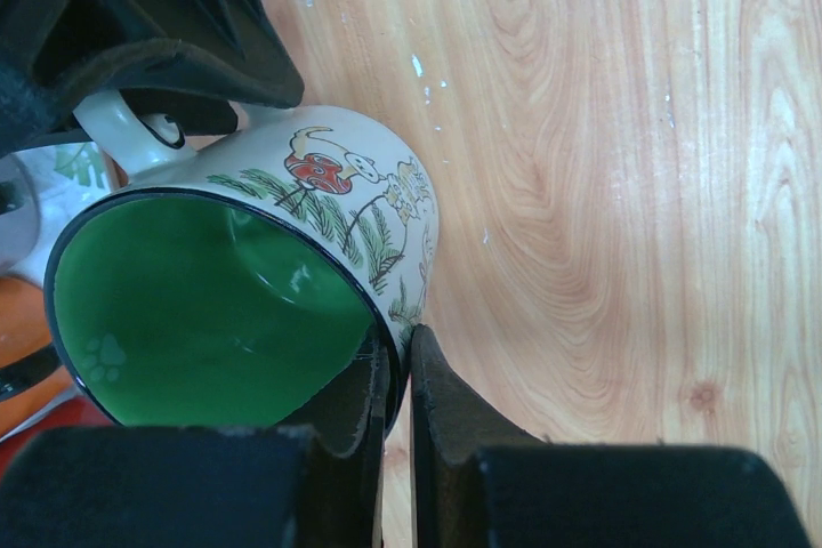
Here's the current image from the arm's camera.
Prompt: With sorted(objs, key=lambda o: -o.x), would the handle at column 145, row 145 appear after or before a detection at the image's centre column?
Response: after

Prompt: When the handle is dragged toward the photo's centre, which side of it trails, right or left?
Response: left

